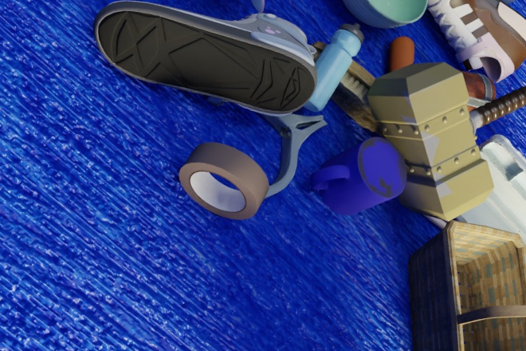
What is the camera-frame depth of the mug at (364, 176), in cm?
91.8
